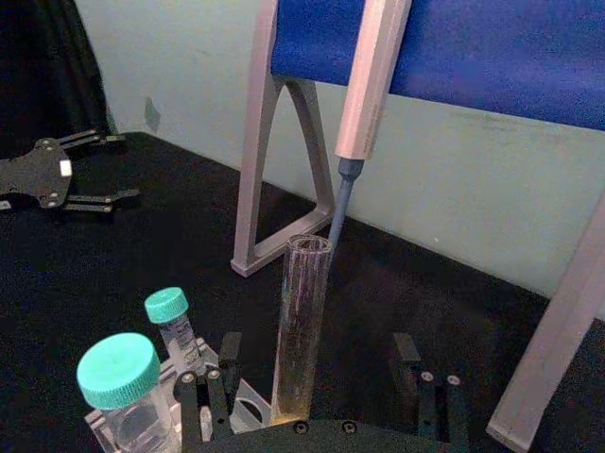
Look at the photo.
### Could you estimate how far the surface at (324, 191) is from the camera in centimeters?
Approximately 47 cm.

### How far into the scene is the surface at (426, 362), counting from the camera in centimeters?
Approximately 31 cm.

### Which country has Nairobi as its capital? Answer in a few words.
Kenya

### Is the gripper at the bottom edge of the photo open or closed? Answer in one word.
Open

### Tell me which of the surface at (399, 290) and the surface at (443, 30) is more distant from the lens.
The surface at (399, 290).

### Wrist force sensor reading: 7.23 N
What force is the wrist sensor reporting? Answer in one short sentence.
The wrist sensor is reporting 7.23 N.

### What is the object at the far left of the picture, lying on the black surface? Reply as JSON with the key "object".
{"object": "black robot gripper"}

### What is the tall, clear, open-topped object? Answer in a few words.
A clear test tube

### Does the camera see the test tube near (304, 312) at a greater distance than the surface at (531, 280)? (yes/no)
No.

